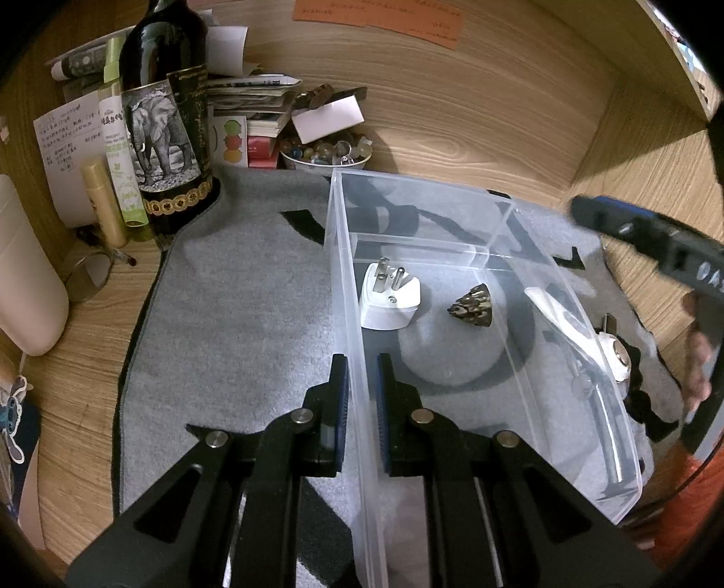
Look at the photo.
I'm checking: the point at (387, 239) further than 11cm from the camera?
yep
Calculate the distance from the point at (411, 147) to the point at (535, 92). I need it in centimetres. No need to be exact.
23
Quick one: depth of the point at (284, 267)? I need it in centimetres. No need to be exact.
21
Work out which of the point at (386, 284) and the point at (411, 147) is closer to the camera.
point at (386, 284)
